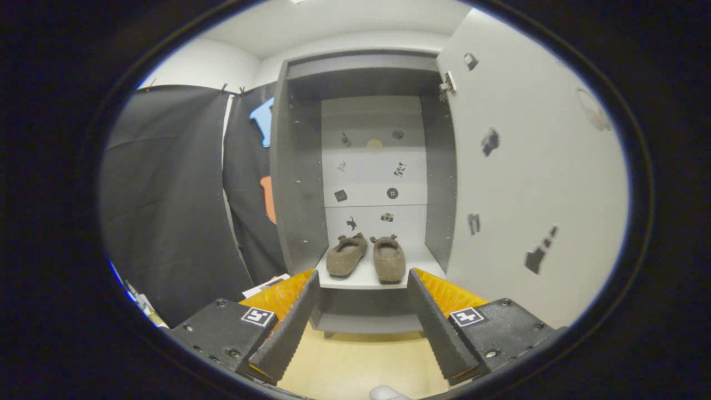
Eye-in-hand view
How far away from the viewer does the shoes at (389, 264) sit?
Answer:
37 centimetres
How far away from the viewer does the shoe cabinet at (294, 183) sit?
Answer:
39 centimetres
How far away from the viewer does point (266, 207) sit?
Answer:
93 centimetres
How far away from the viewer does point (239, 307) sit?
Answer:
7 centimetres
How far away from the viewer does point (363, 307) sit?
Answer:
52 centimetres
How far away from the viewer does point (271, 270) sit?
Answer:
97 centimetres
